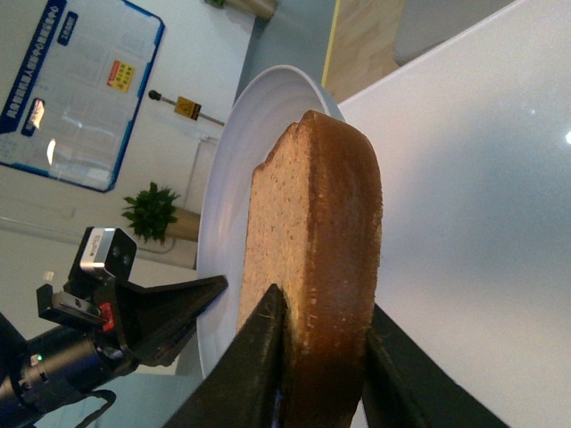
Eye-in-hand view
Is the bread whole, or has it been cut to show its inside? The bread has been cut, showing its pale inside.
Quick one: depth of pixel x=439, y=306, in cm? No need to be exact. Around 44 cm
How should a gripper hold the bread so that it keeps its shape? Gently, without squeezing hard
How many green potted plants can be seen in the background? One
Could you estimate how far pixel x=216, y=276 is from the camera, in cm? No need to be exact. Around 26 cm
I wonder if the bread @ x=312, y=205 is further away from the camera than the plate @ x=227, y=178. Answer yes or no. No
